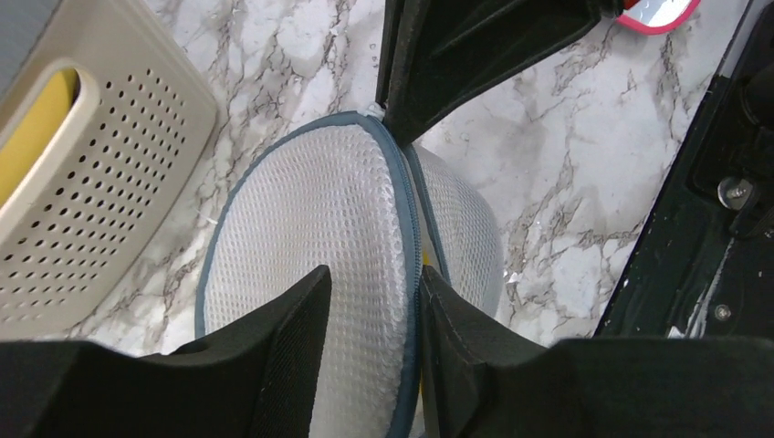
Question: Given the gripper's current pointing direction, how far ahead of the fingertips is the basket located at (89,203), in cm? A rough figure will do.
Answer: 8cm

Question: Which way to the basket from the tool tip, left or right?
Answer: left

